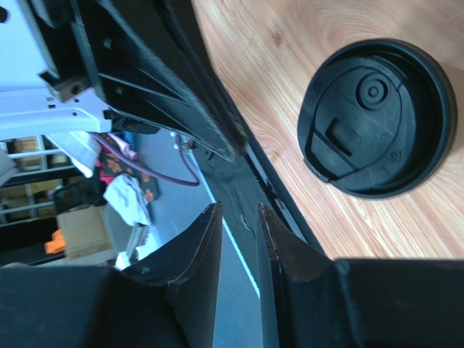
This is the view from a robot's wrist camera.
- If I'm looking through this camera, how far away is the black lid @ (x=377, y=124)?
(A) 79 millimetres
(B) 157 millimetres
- (B)
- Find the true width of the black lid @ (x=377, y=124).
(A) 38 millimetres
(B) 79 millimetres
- (B)
